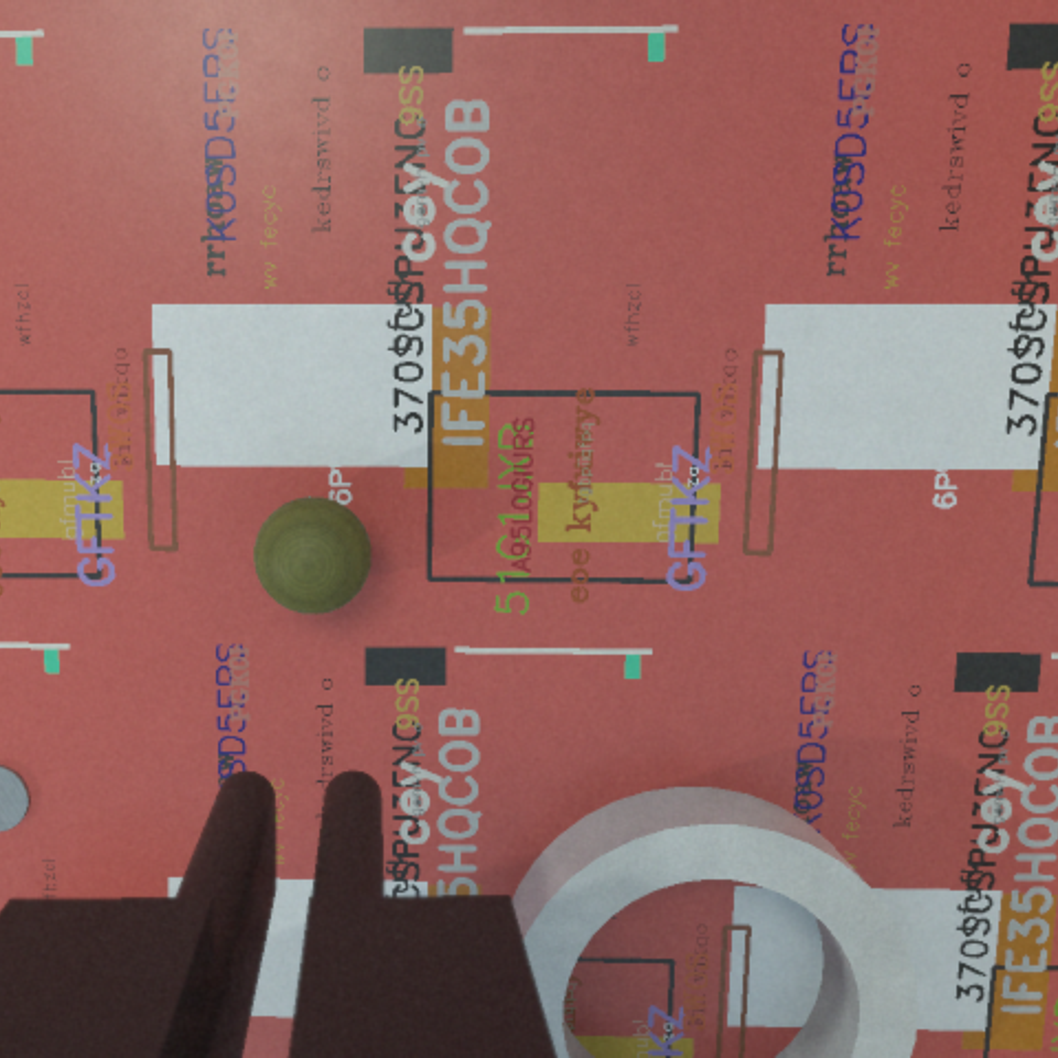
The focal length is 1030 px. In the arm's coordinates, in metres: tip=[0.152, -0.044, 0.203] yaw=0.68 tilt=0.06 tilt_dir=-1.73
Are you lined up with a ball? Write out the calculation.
Ball: pixel (311, 556)
Where the gripper would land: (356, 615)
Gap right in the picture ≈ -0.009 m
Gap up in the picture ≈ 0.021 m
Picture right, in the arm's axes = (cos(yaw), sin(yaw)) = (cos(0.68), sin(0.68)) = (0.778, 0.629)
Picture up, in the arm's axes = (-sin(yaw), cos(yaw)) = (-0.629, 0.778)
Move = gap right × picture right + gap up × picture up = -0.009 × (0.778, 0.629) + 0.021 × (-0.629, 0.778) = (-0.020, 0.011) m
Target = tip + move = (0.152, -0.044) + (-0.020, 0.011) = (0.132, -0.033) m
Length of the move = √((-0.020)² + 0.011²) = 0.023 m
Lined up (within 0.02 m)? 0.023 ≥ 0.02, so no
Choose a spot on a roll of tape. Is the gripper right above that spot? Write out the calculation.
Roll of tape: pixel (721, 845)
Where the gripper would land: (356, 615)
Gap right in the picture ≈ 0.092 m
Gap up in the picture ≈ -0.053 m
Picture right, in the arm's axes = (cos(yaw), sin(yaw)) = (cos(0.68), sin(0.68)) = (0.778, 0.629)
Picture up, in the arm's axes = (-sin(yaw), cos(yaw)) = (-0.629, 0.778)
Move = gap right × picture right + gap up × picture up = 0.092 × (0.778, 0.629) + (-0.053) × (-0.629, 0.778) = (0.105, 0.017) m
Target = tip + move = (0.152, -0.044) + (0.105, 0.017) = (0.257, -0.027) m
Length of the move = √(0.105² + 0.017²) = 0.106 m
Lined up (within 0.02 m)? 0.106 ≥ 0.02, so no
